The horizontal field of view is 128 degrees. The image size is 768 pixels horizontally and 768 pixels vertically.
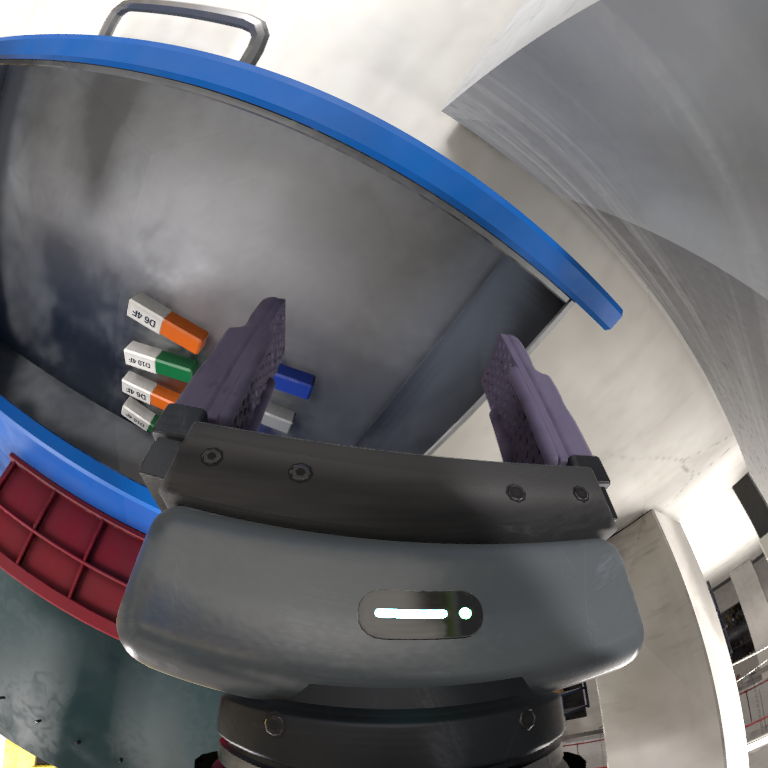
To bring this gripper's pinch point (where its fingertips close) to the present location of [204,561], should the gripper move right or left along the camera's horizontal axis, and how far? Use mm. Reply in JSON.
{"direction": "left", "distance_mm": 30}

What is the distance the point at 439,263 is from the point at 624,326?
111.1 cm

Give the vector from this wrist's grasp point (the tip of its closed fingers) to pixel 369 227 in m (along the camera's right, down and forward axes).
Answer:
(-0.014, -0.104, 0.100)

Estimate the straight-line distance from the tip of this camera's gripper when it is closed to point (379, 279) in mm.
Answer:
144

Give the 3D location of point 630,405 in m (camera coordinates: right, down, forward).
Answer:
(1.085, 0.095, 1.240)

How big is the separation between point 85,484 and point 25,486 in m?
0.108

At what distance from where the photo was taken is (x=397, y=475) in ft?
0.211

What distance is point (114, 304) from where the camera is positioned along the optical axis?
0.934 feet

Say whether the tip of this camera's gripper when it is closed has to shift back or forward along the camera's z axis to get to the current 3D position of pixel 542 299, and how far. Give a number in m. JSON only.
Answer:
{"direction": "forward", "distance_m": 0.042}

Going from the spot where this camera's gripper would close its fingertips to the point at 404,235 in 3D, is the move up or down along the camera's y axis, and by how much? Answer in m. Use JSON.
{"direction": "up", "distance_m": 0.099}

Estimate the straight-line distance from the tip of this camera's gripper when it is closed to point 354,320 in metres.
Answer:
0.158

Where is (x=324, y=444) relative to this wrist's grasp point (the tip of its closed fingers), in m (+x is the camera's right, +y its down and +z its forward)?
(-0.015, 0.031, -0.085)

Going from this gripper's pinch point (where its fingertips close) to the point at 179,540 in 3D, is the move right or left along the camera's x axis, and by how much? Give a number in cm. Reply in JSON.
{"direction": "left", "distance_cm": 3.5}

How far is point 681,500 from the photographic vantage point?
1.839m

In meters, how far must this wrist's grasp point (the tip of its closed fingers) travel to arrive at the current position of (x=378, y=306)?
0.150

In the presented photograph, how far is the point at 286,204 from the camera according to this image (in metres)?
0.239

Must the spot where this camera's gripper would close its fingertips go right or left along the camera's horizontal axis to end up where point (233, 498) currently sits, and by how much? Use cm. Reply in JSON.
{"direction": "left", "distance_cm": 2.9}

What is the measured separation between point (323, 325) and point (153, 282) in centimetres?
18.0

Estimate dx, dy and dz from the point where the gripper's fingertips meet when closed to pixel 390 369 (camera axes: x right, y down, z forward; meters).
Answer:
(0.003, 0.005, 0.183)

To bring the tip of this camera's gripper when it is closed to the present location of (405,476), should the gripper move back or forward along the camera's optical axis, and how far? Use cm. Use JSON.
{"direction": "back", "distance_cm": 8.8}
